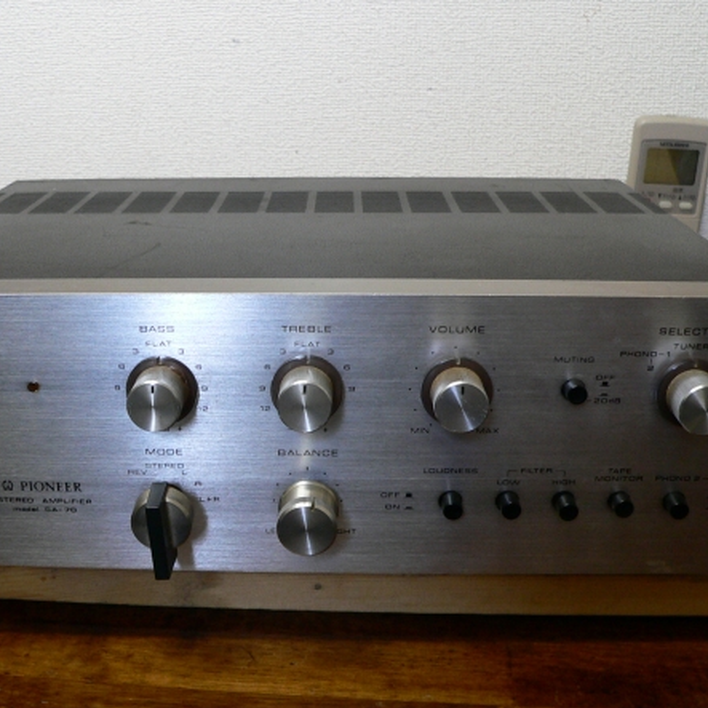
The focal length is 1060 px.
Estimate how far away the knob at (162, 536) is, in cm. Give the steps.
Edges: (162, 482), (162, 580)
Actual span ~ 4.2 cm
Span in the image = 580 - 482 = 98 px
Distance from the camera = focal length * actual span / span in the image = 1060 * 4.2 / 98 = 45.4 cm
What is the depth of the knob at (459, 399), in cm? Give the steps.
Edges: (459, 364), (459, 434)
Actual span ~ 2.8 cm
Span in the image = 434 - 364 = 70 px
Distance from the camera = focal length * actual span / span in the image = 1060 * 2.8 / 70 = 42.4 cm
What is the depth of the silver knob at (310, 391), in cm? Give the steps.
Edges: (306, 357), (306, 433)
Actual span ~ 3.1 cm
Span in the image = 433 - 357 = 76 px
Distance from the camera = focal length * actual span / span in the image = 1060 * 3.1 / 76 = 43.2 cm
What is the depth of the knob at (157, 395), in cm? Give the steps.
Edges: (160, 358), (160, 432)
Actual span ~ 3.0 cm
Span in the image = 432 - 358 = 74 px
Distance from the camera = focal length * actual span / span in the image = 1060 * 3.0 / 74 = 43.0 cm
